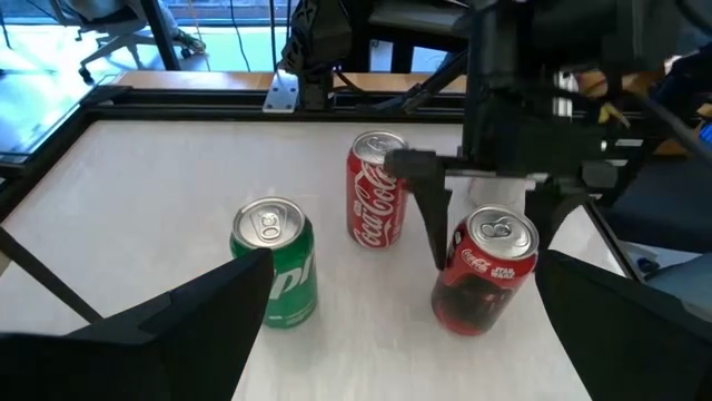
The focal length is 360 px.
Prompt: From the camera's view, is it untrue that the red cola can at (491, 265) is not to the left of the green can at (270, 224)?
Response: No

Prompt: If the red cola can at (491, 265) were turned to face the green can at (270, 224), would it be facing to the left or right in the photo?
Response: Left

